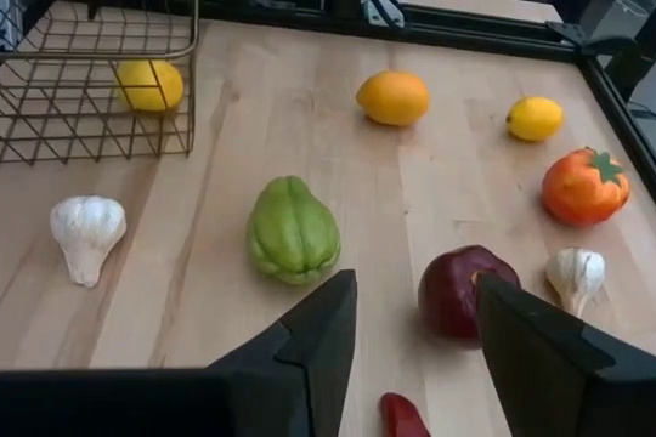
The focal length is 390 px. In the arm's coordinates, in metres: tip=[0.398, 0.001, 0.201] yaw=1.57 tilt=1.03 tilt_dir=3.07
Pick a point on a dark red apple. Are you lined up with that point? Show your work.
Dark red apple: pixel (458, 291)
Where the gripper would land, going straight down: (360, 431)
Error right in the image ~ 0.056 m
Error up in the image ~ 0.072 m
Image right, in the arm's axes = (cos(yaw), sin(yaw)) = (cos(1.57), sin(1.57)) = (0.001, 1.000)
Image up, in the arm's axes = (-sin(yaw), cos(yaw)) = (-1.000, 0.001)
Move = error right * image right + error up * image up = 0.056 * (0.001, 1.000) + 0.072 * (-1.000, 0.001) = (-0.072, 0.056) m
New position = tip + move = (0.398, 0.001) + (-0.072, 0.056) = (0.326, 0.057) m
Length of the move = sqrt((-0.072)**2 + 0.056**2) = 0.091 m
Lined up (within 0.02 m)? 0.091 >= 0.02, so no
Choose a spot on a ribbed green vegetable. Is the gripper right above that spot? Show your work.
Ribbed green vegetable: pixel (292, 228)
Where the gripper would land, going straight down: (360, 431)
Error right in the image ~ -0.061 m
Error up in the image ~ 0.122 m
Image right, in the arm's axes = (cos(yaw), sin(yaw)) = (cos(1.57), sin(1.57)) = (0.001, 1.000)
Image up, in the arm's axes = (-sin(yaw), cos(yaw)) = (-1.000, 0.001)
Move = error right * image right + error up * image up = -0.061 * (0.001, 1.000) + 0.122 * (-1.000, 0.001) = (-0.122, -0.061) m
New position = tip + move = (0.398, 0.001) + (-0.122, -0.061) = (0.276, -0.060) m
Length of the move = sqrt((-0.122)**2 + (-0.061)**2) = 0.136 m
Lined up (within 0.02 m)? 0.136 >= 0.02, so no
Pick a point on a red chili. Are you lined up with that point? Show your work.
Red chili: pixel (403, 416)
Where the gripper would land, going straight down: (360, 431)
Error right in the image ~ 0.027 m
Error up in the image ~ 0.006 m
Image right, in the arm's axes = (cos(yaw), sin(yaw)) = (cos(1.57), sin(1.57)) = (0.001, 1.000)
Image up, in the arm's axes = (-sin(yaw), cos(yaw)) = (-1.000, 0.001)
Move = error right * image right + error up * image up = 0.027 * (0.001, 1.000) + 0.006 * (-1.000, 0.001) = (-0.006, 0.027) m
New position = tip + move = (0.398, 0.001) + (-0.006, 0.027) = (0.392, 0.028) m
Length of the move = sqrt((-0.006)**2 + 0.027**2) = 0.028 m
Lined up (within 0.02 m)? 0.028 >= 0.02, so no
